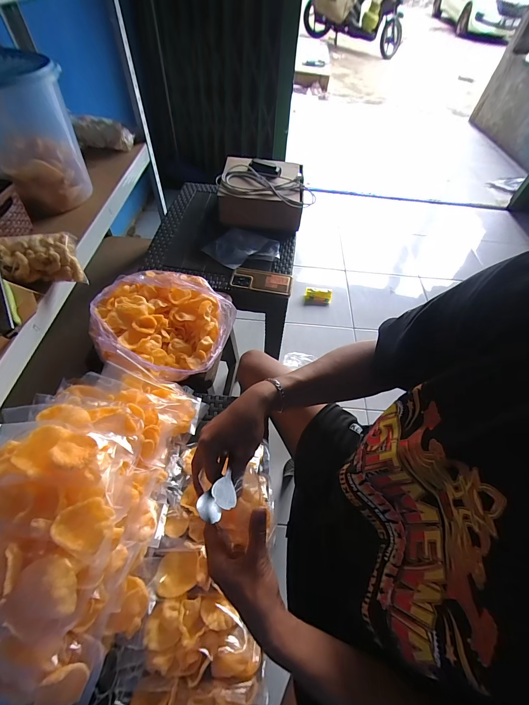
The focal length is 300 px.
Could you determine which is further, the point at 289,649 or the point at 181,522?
the point at 181,522

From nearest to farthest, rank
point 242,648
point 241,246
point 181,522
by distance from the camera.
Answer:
point 242,648, point 181,522, point 241,246

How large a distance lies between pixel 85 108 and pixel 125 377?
3.556 feet

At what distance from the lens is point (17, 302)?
18.65 inches

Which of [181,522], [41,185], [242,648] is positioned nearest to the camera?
[242,648]

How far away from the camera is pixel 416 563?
28.0 cm

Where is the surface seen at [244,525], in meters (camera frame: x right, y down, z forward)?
(-0.026, 0.218, 0.378)

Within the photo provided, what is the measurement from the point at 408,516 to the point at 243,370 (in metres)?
0.44

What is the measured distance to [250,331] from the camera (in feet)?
4.52

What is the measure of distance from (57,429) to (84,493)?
83 mm

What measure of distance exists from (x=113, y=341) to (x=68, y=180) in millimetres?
423

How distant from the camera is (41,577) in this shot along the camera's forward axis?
0.30 meters

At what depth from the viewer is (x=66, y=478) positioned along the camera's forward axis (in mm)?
339

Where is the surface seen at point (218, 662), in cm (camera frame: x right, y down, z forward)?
(-6.0, 39.9, 38.5)

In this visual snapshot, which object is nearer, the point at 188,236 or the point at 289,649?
the point at 289,649

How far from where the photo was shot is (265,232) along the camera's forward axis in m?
1.00

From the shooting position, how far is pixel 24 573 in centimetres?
29.8

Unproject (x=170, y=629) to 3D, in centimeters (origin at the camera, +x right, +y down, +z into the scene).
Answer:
(-12.7, 37.4, 40.5)

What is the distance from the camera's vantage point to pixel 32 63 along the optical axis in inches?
22.03

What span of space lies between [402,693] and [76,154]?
1.07m

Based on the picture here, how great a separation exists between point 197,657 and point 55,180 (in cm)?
89.1

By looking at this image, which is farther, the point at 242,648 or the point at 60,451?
the point at 242,648

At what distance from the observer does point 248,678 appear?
1.239 ft
